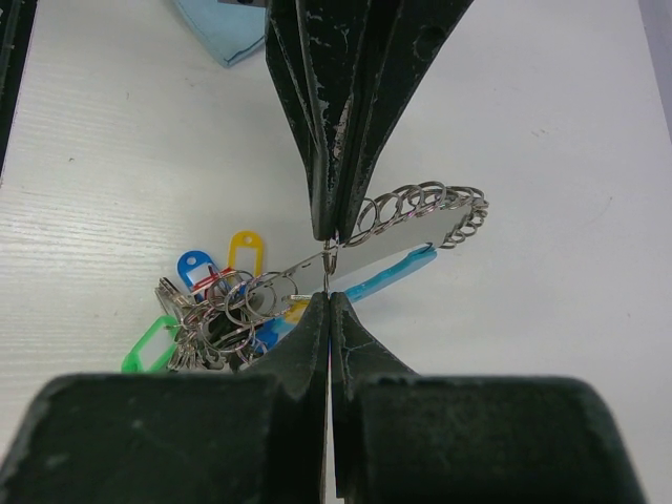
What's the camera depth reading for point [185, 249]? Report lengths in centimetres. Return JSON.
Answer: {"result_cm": 26.4}
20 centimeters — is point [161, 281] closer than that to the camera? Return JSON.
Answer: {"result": false}
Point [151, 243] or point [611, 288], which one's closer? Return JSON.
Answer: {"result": "point [151, 243]"}
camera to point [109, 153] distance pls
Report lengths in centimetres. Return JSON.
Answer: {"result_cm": 25.9}
